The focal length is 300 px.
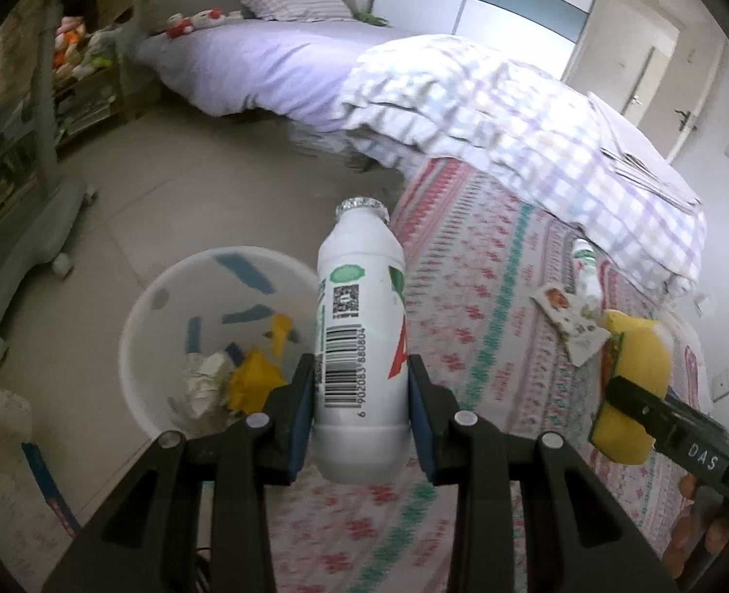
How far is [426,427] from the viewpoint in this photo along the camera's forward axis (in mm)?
78

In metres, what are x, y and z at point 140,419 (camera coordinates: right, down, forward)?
(-0.154, 0.086, 0.150)

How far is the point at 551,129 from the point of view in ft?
1.05

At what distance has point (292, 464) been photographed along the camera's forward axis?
6.6 centimetres

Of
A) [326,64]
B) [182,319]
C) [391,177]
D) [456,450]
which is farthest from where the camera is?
[391,177]

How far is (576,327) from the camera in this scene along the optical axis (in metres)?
0.27

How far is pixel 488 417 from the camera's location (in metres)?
0.20

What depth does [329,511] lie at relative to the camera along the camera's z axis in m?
0.14

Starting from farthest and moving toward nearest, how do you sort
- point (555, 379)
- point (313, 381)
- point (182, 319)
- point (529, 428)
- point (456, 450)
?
point (182, 319) > point (555, 379) > point (529, 428) > point (313, 381) > point (456, 450)

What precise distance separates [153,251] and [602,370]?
842 millimetres

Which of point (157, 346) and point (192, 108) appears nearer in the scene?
point (157, 346)

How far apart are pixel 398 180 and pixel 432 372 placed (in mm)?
803

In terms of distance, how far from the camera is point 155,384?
8.02 inches

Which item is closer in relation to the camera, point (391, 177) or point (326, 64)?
point (326, 64)

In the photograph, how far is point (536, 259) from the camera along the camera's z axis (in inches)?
12.59

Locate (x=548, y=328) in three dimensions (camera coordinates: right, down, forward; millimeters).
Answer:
(187, 34, 262)

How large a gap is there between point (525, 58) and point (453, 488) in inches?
95.69

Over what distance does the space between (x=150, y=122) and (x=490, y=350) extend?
147.9 centimetres

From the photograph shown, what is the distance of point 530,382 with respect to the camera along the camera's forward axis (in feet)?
0.73

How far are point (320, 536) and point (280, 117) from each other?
1.11 meters

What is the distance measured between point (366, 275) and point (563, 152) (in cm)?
39.0

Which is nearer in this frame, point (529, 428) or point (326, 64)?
point (529, 428)

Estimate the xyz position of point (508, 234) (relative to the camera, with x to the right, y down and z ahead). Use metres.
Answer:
(0.176, -0.075, 0.330)
